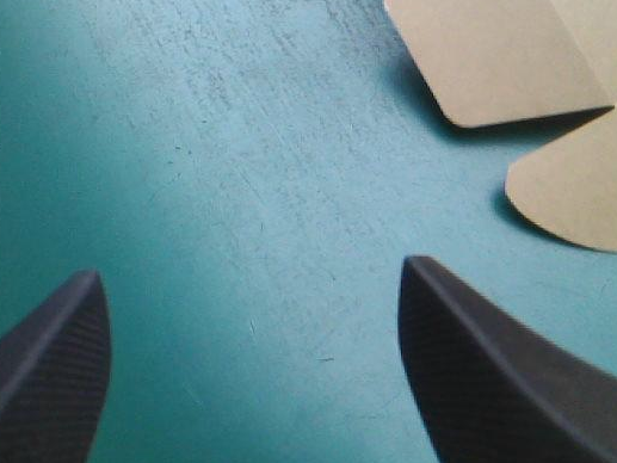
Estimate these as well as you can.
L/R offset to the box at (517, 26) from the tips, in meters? right by 0.168 m
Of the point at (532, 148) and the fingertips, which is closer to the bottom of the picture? the fingertips
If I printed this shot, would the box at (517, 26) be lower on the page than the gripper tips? no
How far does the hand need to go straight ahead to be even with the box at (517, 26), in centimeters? around 26.7 cm
